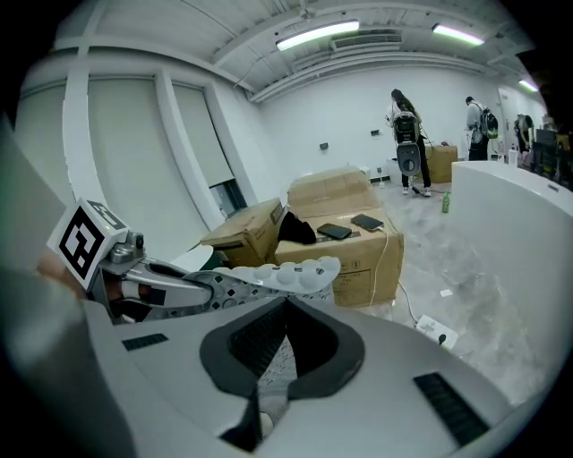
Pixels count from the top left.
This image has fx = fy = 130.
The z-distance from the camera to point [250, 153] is 1.9 metres.
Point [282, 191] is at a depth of 2.8 metres.
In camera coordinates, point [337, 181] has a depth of 0.8 metres.
